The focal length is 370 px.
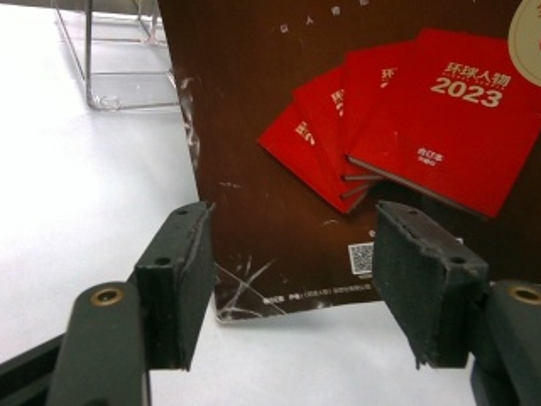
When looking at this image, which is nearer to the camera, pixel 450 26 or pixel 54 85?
pixel 450 26

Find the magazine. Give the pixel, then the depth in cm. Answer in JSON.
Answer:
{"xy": [415, 153], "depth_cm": 16.3}

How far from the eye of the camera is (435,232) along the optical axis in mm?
85

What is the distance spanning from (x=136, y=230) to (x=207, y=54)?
0.357 ft

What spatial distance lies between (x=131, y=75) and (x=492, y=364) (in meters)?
0.327

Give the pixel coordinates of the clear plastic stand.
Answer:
[110, 58]

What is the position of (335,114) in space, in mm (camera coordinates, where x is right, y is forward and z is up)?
(31, 174, 42)

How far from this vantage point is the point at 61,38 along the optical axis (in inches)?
12.60

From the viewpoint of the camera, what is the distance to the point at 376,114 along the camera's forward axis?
169 mm

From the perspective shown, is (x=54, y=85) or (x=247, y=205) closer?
(x=247, y=205)

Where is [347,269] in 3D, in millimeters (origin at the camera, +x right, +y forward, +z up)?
(38, 183, -33)

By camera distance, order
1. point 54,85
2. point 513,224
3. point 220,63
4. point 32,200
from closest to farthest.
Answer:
point 513,224
point 220,63
point 32,200
point 54,85

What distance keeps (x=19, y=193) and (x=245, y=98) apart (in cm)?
14.3

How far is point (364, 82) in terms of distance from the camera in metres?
0.171

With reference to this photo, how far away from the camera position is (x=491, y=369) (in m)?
0.065

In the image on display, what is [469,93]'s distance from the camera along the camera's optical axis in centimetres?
15.7

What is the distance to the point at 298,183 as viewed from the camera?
0.181m

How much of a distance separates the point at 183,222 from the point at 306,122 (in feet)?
0.343

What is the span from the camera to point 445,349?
0.074m
